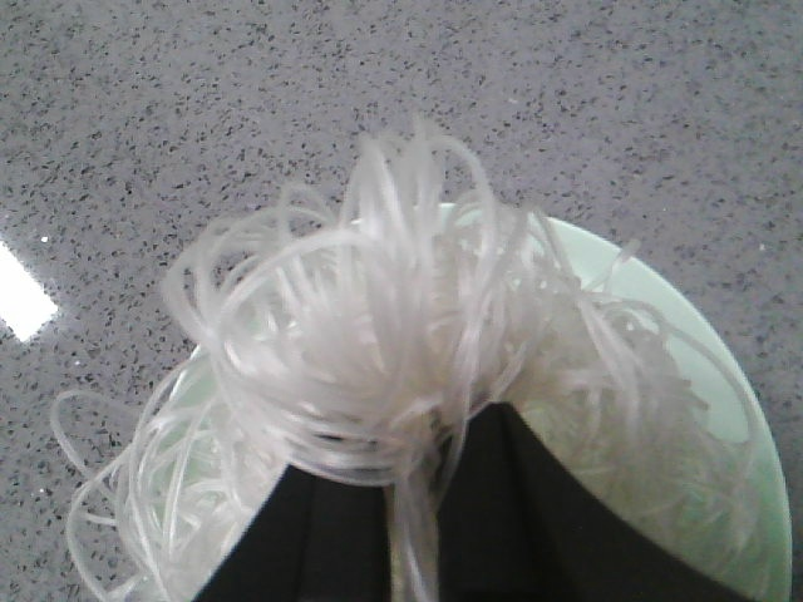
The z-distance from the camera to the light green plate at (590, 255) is 8.1 inches.
